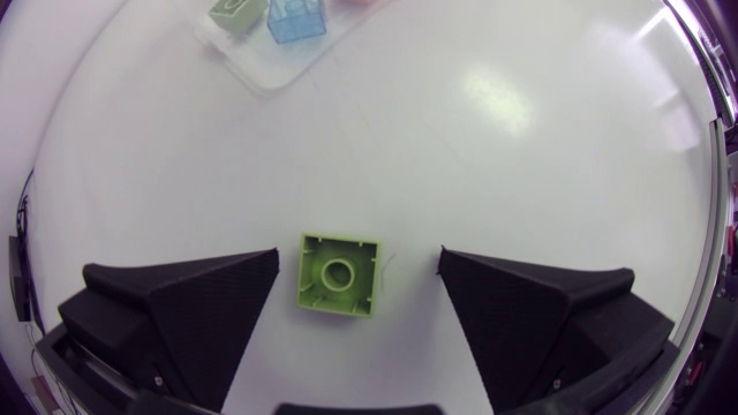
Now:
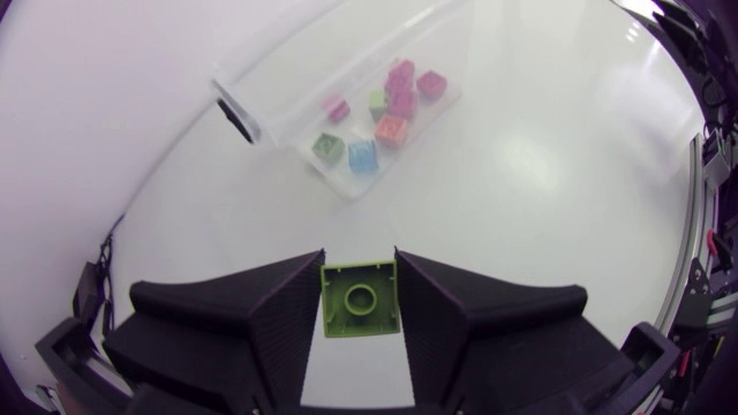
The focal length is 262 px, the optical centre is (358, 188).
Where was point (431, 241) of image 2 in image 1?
[441, 185]
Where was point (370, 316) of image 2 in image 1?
on the gripper
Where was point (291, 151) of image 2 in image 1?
[187, 32]
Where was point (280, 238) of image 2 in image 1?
[150, 176]
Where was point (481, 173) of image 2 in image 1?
[523, 66]
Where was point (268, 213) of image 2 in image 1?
[139, 135]
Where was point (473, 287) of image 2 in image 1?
on the gripper
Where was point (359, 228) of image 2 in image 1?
[279, 152]
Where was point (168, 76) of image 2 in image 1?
out of view
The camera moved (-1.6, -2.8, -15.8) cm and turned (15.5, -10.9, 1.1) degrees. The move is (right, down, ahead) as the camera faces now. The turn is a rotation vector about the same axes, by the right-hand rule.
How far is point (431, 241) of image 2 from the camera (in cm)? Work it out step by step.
In image 1: (441, 185)
Lens distortion: small
Without the rotation = (441, 185) rotated by (-15.5, 10.9, -1.1) degrees = (505, 258)
Parallax in x = 505 - 431 = 74 px
Pixels from centre = 505 - 358 = 147 px
Depth = (focal length * move right - pixels from centre * move ahead) / parallax = (262 * (-1.6) - 147 * (-15.8)) / 74 = (-419.2 - (-2322.6)) / 74 = 1903.4 / 74 = 25.7 cm
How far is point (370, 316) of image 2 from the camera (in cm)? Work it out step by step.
In image 1: it moves with the camera, so can't triangulate
Depth by eye: about 10.0 cm
